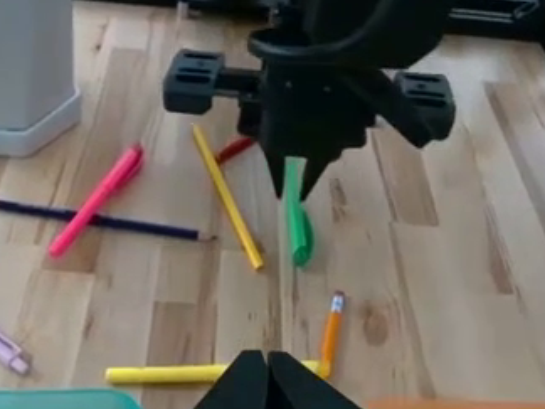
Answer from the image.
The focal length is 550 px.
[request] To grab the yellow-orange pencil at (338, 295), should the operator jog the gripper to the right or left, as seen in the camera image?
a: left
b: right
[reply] b
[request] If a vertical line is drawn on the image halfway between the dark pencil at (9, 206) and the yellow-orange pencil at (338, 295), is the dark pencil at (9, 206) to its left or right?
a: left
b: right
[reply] a
